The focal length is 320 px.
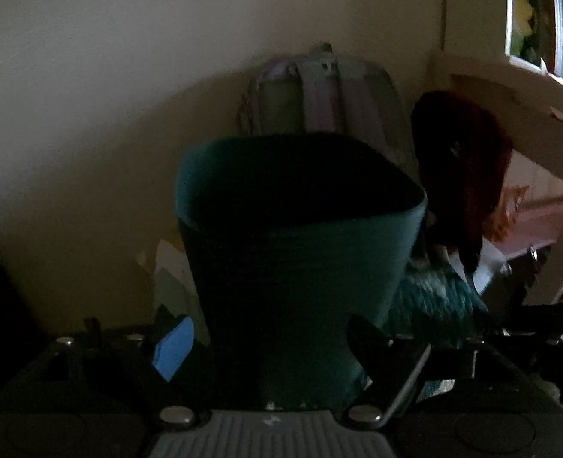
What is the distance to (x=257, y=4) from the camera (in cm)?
51.1

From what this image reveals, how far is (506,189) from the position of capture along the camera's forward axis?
2.730ft

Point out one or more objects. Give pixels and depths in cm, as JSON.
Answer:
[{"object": "teal waste bin", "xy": [300, 236], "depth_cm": 22.5}]

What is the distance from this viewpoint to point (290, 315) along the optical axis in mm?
271

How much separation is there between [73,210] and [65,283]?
23.8cm

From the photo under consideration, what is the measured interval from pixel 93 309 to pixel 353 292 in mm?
820

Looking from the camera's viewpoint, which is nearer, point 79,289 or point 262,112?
point 262,112

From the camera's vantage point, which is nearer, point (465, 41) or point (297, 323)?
point (297, 323)

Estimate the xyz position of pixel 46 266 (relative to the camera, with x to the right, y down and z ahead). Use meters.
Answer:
(-0.626, 0.093, 0.678)

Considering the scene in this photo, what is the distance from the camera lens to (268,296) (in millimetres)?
254

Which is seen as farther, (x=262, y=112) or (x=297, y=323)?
(x=262, y=112)

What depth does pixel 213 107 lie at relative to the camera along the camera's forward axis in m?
0.608

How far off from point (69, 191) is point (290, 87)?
0.526 m

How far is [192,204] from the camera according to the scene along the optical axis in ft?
1.252

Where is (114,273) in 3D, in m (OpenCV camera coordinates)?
(-0.437, 0.112, 0.749)

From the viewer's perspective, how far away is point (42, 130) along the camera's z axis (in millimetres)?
514

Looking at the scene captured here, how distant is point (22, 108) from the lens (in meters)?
0.471

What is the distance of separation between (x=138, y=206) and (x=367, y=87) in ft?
1.811
